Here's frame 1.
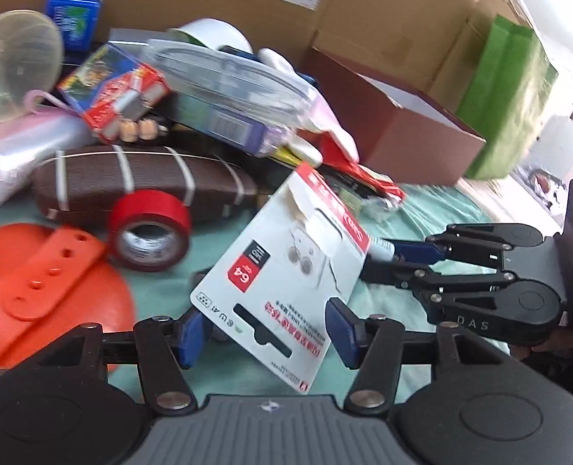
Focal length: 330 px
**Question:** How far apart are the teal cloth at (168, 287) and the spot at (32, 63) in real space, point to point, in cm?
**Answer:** 19.6 centimetres

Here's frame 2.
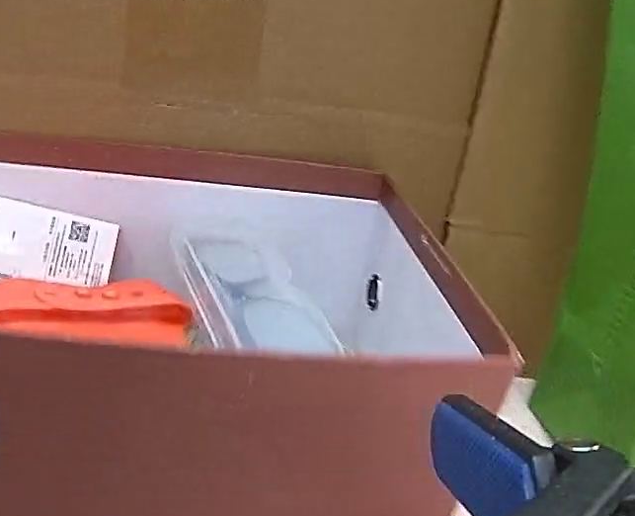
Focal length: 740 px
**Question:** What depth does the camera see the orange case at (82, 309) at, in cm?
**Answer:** 31.3 centimetres

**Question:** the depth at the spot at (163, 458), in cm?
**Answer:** 23.4 centimetres

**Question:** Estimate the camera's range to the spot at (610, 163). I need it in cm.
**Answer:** 33.2 centimetres

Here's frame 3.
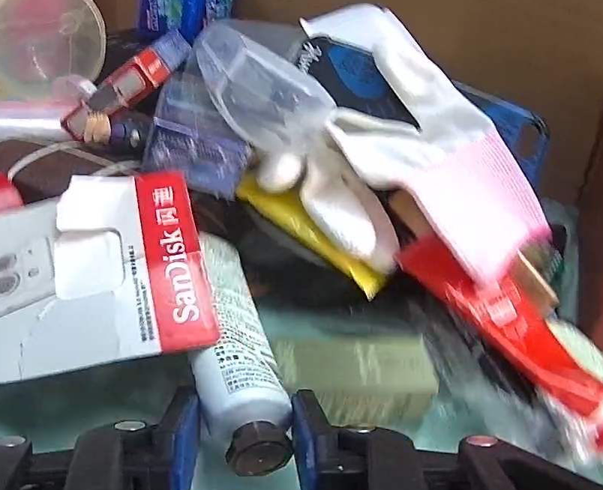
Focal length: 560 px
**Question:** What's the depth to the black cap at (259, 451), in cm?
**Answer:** 12.1 centimetres

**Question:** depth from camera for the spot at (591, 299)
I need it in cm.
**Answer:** 23.9 centimetres

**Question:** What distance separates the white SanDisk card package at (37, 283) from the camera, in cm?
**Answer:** 15.6 centimetres

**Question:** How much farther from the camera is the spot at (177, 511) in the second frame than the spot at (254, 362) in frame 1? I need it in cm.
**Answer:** 8.8 centimetres

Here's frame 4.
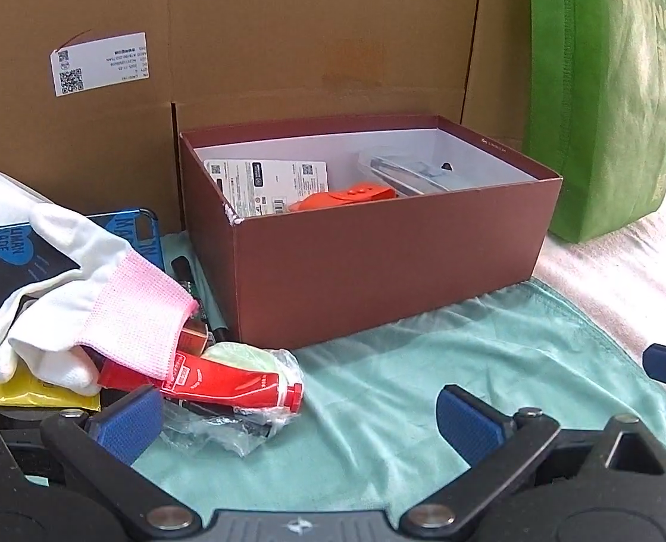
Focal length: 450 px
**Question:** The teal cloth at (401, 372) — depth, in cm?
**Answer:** 27.9 centimetres

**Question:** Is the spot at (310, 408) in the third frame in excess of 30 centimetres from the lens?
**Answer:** no

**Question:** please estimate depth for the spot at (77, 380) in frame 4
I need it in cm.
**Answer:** 19.4 centimetres

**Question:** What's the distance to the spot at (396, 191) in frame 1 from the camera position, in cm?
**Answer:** 32.2 centimetres

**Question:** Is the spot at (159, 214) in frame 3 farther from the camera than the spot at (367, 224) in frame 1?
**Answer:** no

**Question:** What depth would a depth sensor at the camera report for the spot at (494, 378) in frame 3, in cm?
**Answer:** 19.2 centimetres

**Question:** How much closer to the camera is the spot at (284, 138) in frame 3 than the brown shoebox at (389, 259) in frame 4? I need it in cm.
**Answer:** 6.1 centimetres

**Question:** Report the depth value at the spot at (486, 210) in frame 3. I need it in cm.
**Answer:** 21.4 centimetres

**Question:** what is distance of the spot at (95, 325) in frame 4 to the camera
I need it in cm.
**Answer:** 20.1 centimetres

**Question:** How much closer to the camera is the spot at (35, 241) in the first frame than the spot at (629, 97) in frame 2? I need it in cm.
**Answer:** 17.4 centimetres

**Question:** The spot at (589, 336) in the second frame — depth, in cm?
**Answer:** 34.8 centimetres

